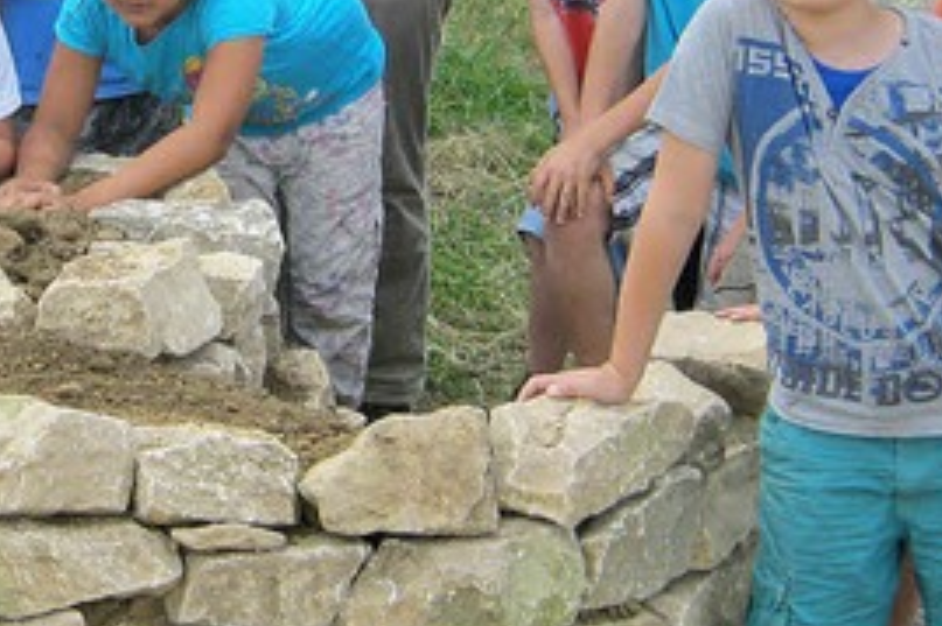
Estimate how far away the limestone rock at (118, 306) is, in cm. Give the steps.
Opposite edges: (36, 319), (221, 306)
True span ≈ 28.8 cm
Span in pixels = √((221 − 36)² + (319 − 306)²) = 185 px
Focal length ≈ 2420 px
Depth = focal length × true span ÷ span in pixels = 2420 × 28.8 ÷ 185 = 376.7 cm
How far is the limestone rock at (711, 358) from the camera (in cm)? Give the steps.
Opposite edges: (652, 358), (767, 358)
True span ≈ 18.7 cm
Span in pixels = 767 − 652 = 115 px
Depth = focal length × true span ÷ span in pixels = 2420 × 18.7 ÷ 115 = 393.5 cm
